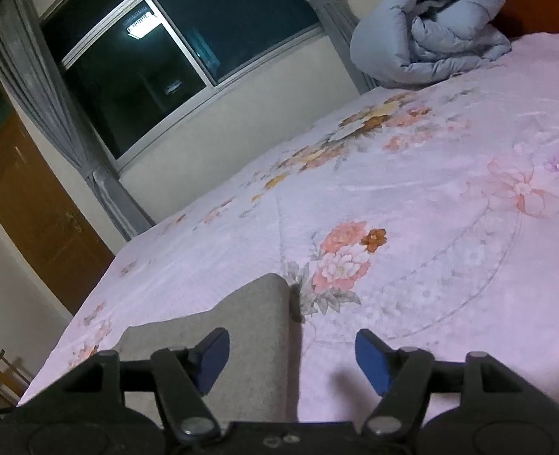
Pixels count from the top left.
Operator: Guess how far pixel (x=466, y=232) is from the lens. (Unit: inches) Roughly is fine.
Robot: 9
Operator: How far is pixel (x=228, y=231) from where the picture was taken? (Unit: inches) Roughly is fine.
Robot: 25
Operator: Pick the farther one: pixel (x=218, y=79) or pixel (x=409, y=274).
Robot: pixel (x=218, y=79)
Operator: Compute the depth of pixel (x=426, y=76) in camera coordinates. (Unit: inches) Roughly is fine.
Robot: 29
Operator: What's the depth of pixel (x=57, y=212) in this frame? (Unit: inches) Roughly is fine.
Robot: 75
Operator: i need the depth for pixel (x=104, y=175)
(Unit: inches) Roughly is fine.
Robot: 69
